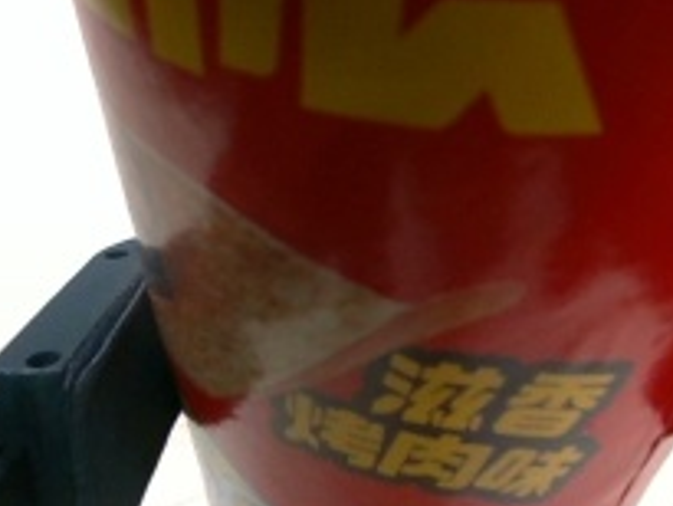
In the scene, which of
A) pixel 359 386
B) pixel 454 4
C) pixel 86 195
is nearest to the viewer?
pixel 454 4

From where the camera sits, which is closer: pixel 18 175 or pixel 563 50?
pixel 563 50

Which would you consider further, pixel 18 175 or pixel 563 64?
pixel 18 175

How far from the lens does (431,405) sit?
56mm

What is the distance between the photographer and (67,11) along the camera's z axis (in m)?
0.32

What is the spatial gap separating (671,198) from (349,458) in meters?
0.04

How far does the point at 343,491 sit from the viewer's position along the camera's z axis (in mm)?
66

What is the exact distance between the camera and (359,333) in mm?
52

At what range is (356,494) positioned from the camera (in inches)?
2.58

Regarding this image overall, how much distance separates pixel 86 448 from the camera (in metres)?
0.07

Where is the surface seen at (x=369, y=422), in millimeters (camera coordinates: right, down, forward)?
(3, 14, 58)

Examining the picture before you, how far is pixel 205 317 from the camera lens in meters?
0.06

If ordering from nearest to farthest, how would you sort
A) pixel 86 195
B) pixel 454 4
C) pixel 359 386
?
pixel 454 4 → pixel 359 386 → pixel 86 195

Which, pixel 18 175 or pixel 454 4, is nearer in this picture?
pixel 454 4

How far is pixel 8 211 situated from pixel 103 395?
17.4cm

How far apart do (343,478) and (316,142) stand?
3.5 centimetres

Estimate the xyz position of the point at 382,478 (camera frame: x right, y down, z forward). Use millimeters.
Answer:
(4, 20, 63)

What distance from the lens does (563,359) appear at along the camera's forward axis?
5.2cm

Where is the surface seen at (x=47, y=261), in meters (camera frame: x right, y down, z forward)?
(-0.084, 0.002, 0.210)

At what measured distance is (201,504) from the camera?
161mm

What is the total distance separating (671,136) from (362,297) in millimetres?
22

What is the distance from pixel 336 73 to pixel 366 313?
0.060 ft
